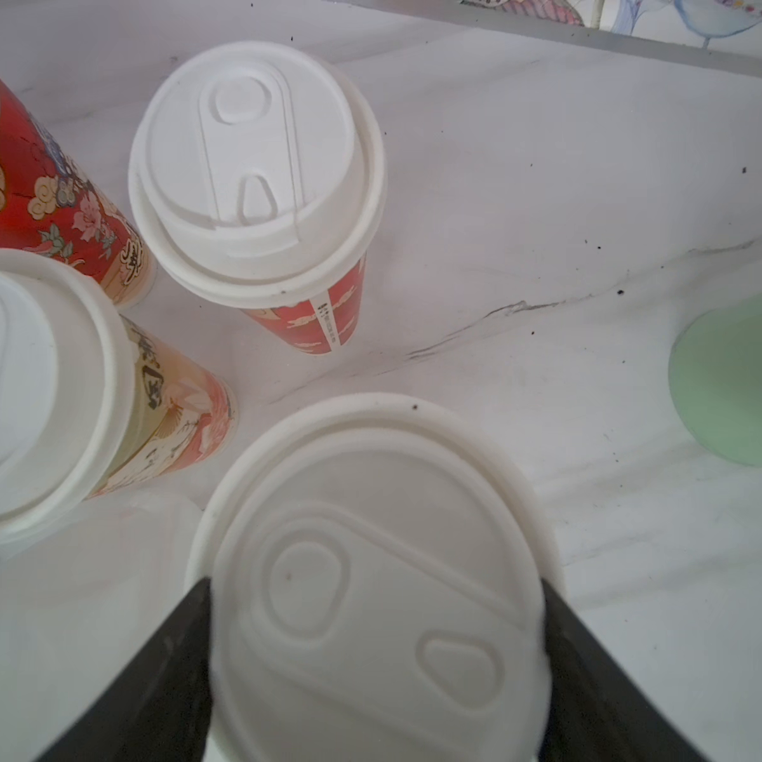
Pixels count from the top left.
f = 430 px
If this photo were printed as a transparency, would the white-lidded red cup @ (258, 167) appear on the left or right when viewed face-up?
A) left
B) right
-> A)
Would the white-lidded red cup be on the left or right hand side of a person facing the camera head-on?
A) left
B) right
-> B)
